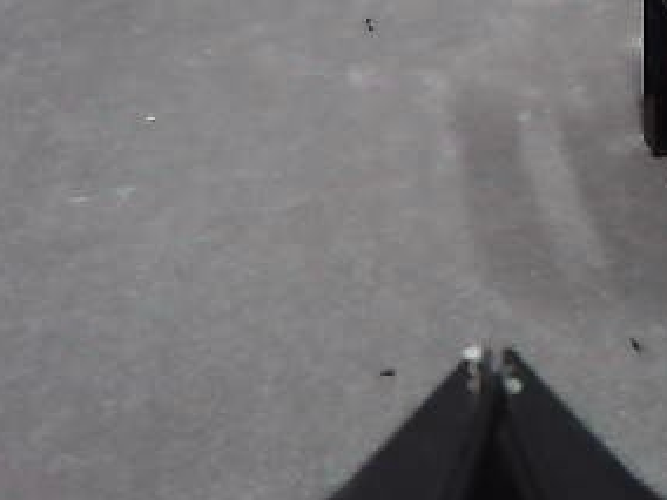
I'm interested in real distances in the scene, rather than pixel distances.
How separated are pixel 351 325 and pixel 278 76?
17.6cm

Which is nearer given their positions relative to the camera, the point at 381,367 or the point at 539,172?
the point at 381,367

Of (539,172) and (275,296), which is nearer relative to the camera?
(275,296)

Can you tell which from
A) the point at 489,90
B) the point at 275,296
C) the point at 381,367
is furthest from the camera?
the point at 489,90

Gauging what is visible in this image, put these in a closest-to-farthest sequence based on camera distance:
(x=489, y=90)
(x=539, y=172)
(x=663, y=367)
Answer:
(x=663, y=367) → (x=539, y=172) → (x=489, y=90)

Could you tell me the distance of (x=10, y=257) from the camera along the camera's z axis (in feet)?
1.28

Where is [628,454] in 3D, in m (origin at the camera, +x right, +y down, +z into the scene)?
(0.075, 0.053, 0.270)

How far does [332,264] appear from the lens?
0.35 metres

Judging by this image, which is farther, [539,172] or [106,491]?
[539,172]

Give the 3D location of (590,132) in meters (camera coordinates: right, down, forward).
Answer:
(0.097, -0.044, 0.393)

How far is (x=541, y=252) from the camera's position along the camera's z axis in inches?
13.41

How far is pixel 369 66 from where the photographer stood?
0.47m

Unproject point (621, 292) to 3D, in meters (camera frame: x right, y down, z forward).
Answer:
(0.087, 0.013, 0.319)

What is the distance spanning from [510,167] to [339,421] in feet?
0.43

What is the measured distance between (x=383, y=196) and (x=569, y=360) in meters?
0.11

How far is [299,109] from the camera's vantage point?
44.4cm

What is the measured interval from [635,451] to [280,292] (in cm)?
12.8

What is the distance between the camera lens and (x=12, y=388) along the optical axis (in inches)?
13.17

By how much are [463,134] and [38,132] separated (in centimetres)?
17.9

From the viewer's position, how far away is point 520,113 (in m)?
0.41

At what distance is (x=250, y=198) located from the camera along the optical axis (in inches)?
15.55

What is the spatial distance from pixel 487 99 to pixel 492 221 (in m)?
0.09

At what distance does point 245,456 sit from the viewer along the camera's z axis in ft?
0.97
